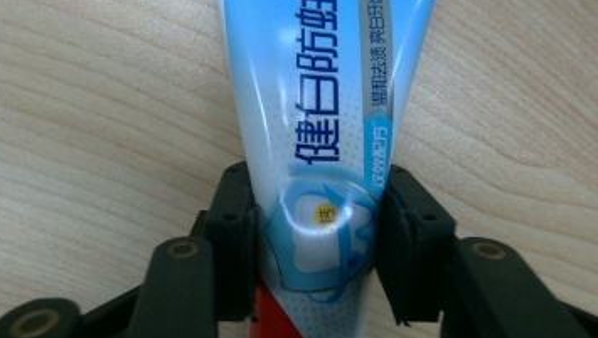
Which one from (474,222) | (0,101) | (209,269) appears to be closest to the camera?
(209,269)

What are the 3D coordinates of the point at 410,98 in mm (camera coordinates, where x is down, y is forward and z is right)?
(-21, 110, 33)

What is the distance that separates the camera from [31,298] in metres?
0.109

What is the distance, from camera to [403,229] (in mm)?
73

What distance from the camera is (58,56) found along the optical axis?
3.80 inches

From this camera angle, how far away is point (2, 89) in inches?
3.80

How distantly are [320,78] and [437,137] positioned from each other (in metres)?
0.056

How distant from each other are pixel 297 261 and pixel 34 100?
3.39 inches

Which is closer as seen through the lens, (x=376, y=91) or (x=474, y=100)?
(x=376, y=91)

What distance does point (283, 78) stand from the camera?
7.2 cm

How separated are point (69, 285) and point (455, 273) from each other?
0.357 ft

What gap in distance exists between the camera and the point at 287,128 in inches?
2.88

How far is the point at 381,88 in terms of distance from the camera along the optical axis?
0.248 ft

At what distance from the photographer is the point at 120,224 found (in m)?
0.107

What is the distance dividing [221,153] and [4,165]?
0.062m

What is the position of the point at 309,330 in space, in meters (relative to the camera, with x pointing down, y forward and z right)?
(0.034, 0.077, 0.002)

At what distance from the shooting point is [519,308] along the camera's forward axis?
0.056 metres

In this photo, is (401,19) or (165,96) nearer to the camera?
(401,19)

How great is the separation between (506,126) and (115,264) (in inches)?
5.02

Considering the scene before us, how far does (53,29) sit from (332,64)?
0.079 meters

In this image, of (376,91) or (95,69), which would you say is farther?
(95,69)

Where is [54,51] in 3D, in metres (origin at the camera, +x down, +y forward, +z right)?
(-0.032, 0.096, -0.067)

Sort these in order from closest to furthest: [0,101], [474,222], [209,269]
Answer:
[209,269]
[0,101]
[474,222]
